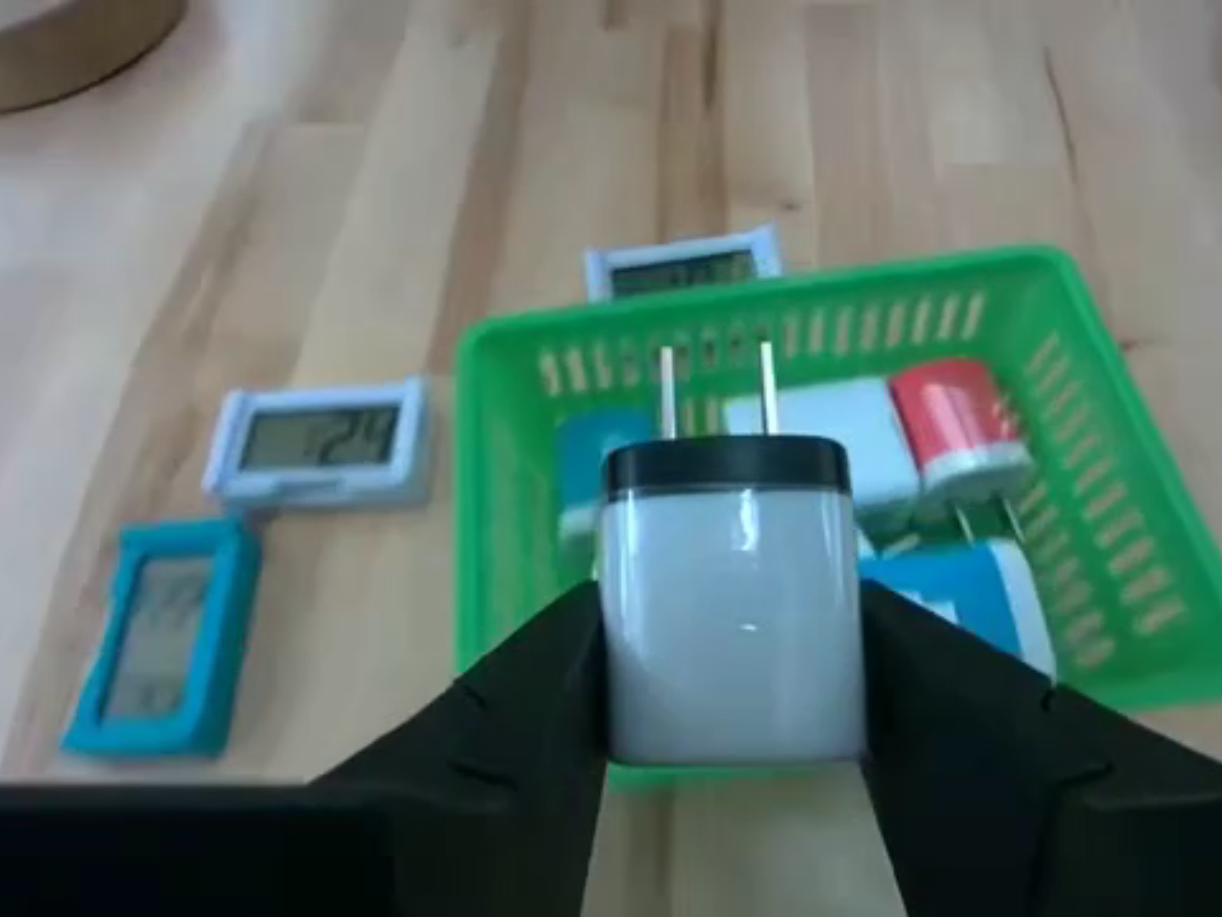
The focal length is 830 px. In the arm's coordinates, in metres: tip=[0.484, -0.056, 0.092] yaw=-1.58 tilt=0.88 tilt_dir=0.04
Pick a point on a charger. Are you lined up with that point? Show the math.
Charger: pixel (731, 602)
Spot straight below the gripper: (732, 612)
Error right in the picture ≈ -0.001 m
Error up in the picture ≈ -0.008 m
Picture right, in the arm's axes = (cos(yaw), sin(yaw)) = (cos(-1.58), sin(-1.58)) = (-0.009, -1.000)
Picture up, in the arm's axes = (-sin(yaw), cos(yaw)) = (1.000, -0.009)
Move = error right × picture right + error up × picture up = -0.001 × (-0.009, -1.000) + (-0.008) × (1.000, -0.009) = (-0.008, 0.001) m
Target = tip + move = (0.484, -0.056) + (-0.008, 0.001) = (0.476, -0.055) m
Distance to move = √((-0.008)² + 0.001²) = 0.008 m
Lined up (within 0.02 m)? 0.008 < 0.02, so yes
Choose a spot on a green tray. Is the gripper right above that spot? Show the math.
Green tray: pixel (1159, 592)
Spot straight below the gripper: (732, 612)
Error right in the picture ≈ 0.089 m
Error up in the picture ≈ 0.024 m
Picture right, in the arm's axes = (cos(yaw), sin(yaw)) = (cos(-1.58), sin(-1.58)) = (-0.009, -1.000)
Picture up, in the arm's axes = (-sin(yaw), cos(yaw)) = (1.000, -0.009)
Move = error right × picture right + error up × picture up = 0.089 × (-0.009, -1.000) + 0.024 × (1.000, -0.009) = (0.023, -0.089) m
Target = tip + move = (0.484, -0.056) + (0.023, -0.089) = (0.507, -0.145) m
Distance to move = √(0.023² + (-0.089)²) = 0.092 m
Lined up (within 0.02 m)? 0.092 ≥ 0.02, so no
